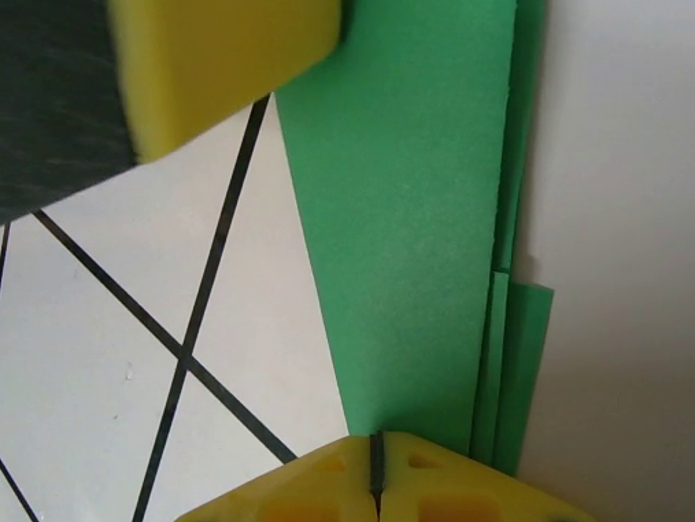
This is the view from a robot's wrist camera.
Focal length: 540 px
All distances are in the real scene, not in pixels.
Going straight from point (352, 344) to point (649, 63) covers 6.1 cm.
The vector from point (587, 210) to point (140, 308) has a length of 11.0 cm.
From the viewpoint of this photo, point (649, 63) is 6.7 cm away.
Between point (170, 378) and point (70, 191), the one that comes first in depth is point (70, 191).
